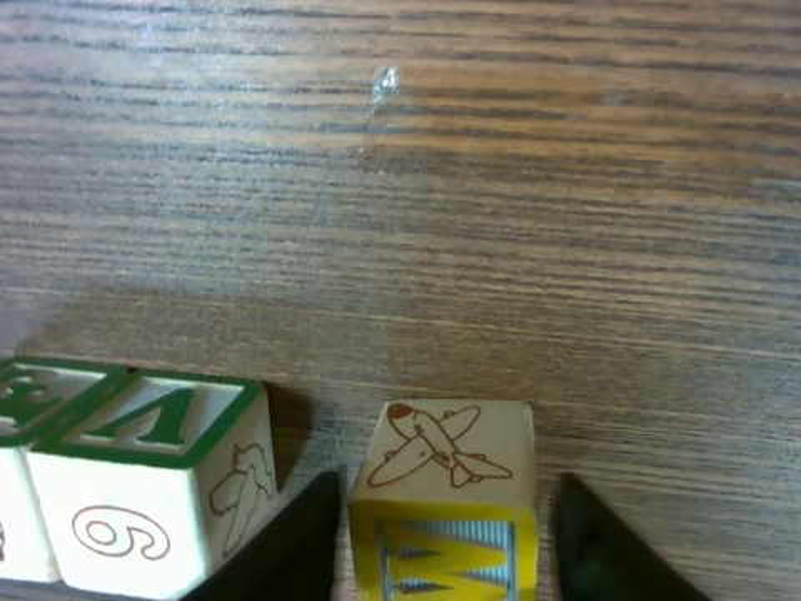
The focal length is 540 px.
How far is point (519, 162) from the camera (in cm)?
9.2
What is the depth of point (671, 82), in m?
0.09
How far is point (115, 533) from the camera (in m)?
0.09
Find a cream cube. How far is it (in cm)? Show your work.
Location: (444, 540)
Edge pixels: (351, 500), (534, 500)
Span in the image = 534 - 351 = 183 px
True span ~ 2.8 cm
Distance from the camera = focal length * true span / span in the image = 540 * 2.8 / 183 = 8.3 cm
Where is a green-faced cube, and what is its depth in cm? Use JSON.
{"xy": [156, 476], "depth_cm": 8.6}
